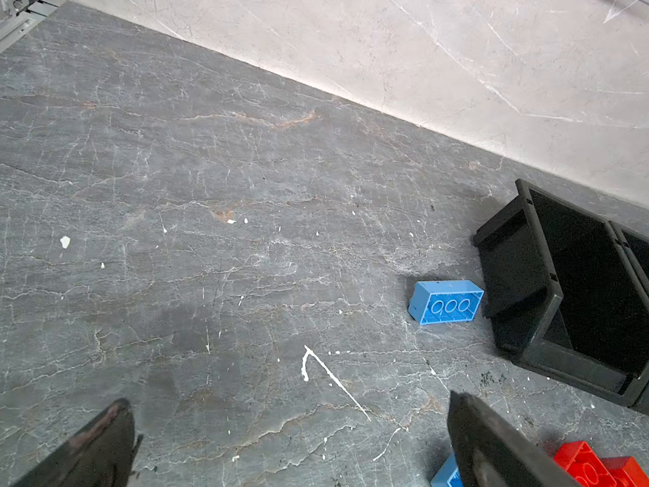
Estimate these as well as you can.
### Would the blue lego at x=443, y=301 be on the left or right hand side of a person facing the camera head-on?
left

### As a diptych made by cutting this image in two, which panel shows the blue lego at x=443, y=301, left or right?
right

